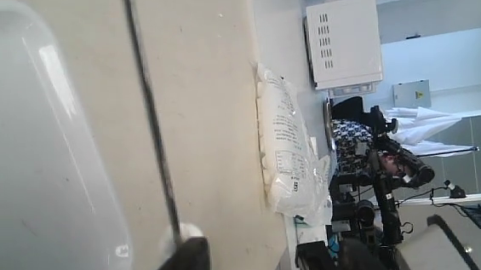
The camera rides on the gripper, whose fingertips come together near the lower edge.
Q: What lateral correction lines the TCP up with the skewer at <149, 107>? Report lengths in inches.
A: It comes to 4.4in left.
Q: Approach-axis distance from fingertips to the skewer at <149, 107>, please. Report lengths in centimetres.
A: I'd say 26.9cm.
